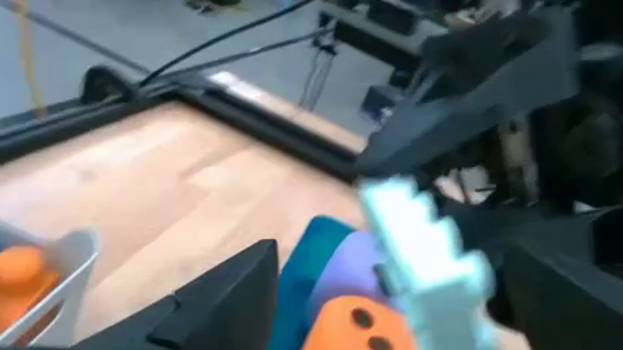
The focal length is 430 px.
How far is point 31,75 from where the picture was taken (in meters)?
2.288

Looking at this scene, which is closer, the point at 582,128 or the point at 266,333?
the point at 266,333

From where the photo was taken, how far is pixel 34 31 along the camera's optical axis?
2.731 m

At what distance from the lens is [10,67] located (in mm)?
2304

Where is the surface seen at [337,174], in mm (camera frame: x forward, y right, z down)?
(593, 37, -1)

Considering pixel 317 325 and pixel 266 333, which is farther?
pixel 317 325

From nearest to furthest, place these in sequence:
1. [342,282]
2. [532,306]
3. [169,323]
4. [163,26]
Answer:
[169,323] → [532,306] → [342,282] → [163,26]

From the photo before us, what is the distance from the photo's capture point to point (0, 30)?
8.546ft

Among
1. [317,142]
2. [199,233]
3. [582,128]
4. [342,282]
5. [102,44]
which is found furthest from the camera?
[102,44]

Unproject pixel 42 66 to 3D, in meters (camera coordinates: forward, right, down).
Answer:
(2.422, -1.426, -0.580)

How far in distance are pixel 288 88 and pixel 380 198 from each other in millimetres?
3240

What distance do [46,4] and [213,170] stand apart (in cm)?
335.5

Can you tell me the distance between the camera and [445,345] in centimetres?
9.5

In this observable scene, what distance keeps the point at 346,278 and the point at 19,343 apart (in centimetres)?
19.2

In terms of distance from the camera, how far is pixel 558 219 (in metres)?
0.148

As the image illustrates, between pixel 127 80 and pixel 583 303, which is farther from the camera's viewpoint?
pixel 127 80

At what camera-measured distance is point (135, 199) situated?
435 millimetres

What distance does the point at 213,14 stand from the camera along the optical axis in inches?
171.33

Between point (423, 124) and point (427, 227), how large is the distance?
0.117ft

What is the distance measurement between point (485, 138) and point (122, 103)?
1.598 feet

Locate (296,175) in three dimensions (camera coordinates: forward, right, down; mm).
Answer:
(570, -19, 1)

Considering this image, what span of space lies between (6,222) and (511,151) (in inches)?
15.00

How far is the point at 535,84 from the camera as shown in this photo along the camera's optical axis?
0.131 meters
